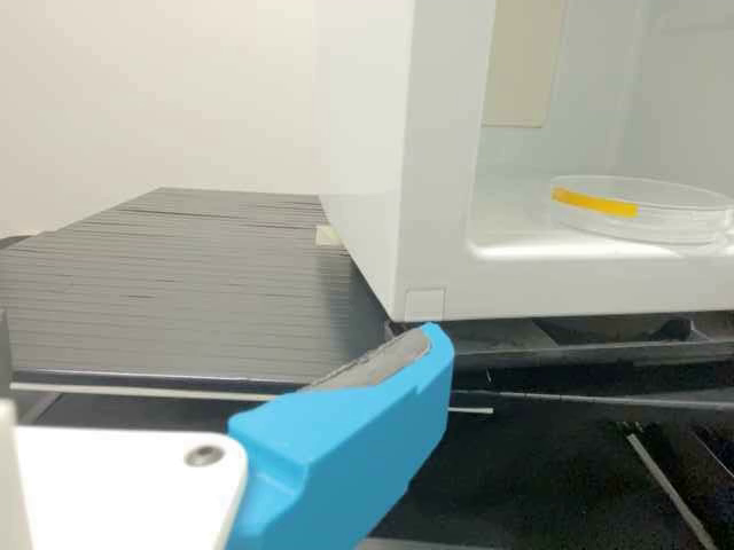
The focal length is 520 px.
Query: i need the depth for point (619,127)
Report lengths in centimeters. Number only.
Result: 48.3
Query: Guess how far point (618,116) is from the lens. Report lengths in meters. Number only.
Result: 0.480
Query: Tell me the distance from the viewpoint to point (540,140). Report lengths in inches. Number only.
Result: 19.0
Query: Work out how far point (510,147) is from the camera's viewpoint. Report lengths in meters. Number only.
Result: 0.485
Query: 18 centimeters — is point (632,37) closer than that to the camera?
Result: No.
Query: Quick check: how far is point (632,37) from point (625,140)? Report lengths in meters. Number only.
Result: 0.088
